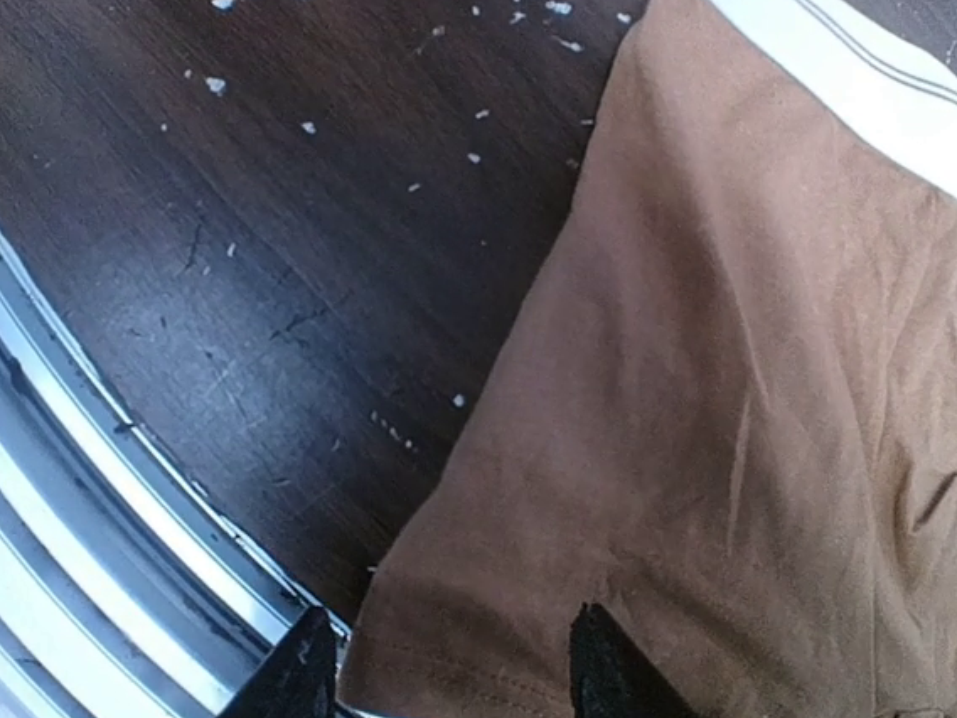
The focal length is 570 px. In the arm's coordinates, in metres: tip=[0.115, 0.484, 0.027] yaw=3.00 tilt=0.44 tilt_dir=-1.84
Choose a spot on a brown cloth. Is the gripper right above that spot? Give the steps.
Brown cloth: at (716, 445)
Spot straight below the gripper: (450, 604)
Gap right in the picture ≈ 0.055 m
Gap up in the picture ≈ 0.030 m
Picture right, in the arm's axes = (cos(yaw), sin(yaw)) = (cos(3.00), sin(3.00)) = (-0.990, 0.141)
Picture up, in the arm's axes = (-sin(yaw), cos(yaw)) = (-0.141, -0.990)
Move = gap right × picture right + gap up × picture up = 0.055 × (-0.990, 0.141) + 0.030 × (-0.141, -0.990) = (-0.059, -0.022) m
New position = tip + move = (0.115, 0.484) + (-0.059, -0.022) = (0.056, 0.462) m
Length of the move = √((-0.059)² + (-0.022)²) = 0.063 m
Lined up (within 0.02 m)? 0.063 ≥ 0.02, so no
